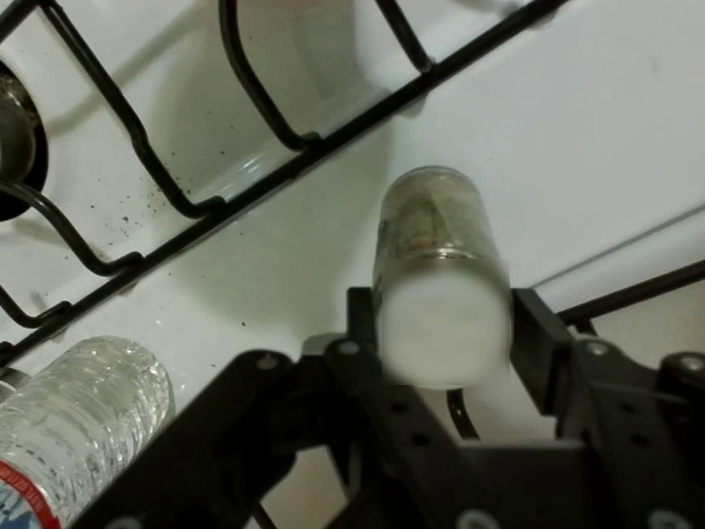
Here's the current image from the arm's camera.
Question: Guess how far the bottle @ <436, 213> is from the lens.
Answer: ~180 millimeters.

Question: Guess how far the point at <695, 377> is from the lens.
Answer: ~115 millimeters.

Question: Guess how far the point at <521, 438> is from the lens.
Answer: ~266 millimeters.

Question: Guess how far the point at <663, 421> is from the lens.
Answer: ~95 millimeters.

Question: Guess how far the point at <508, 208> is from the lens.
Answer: ~237 millimeters.

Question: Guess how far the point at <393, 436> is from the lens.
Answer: ~89 millimeters.

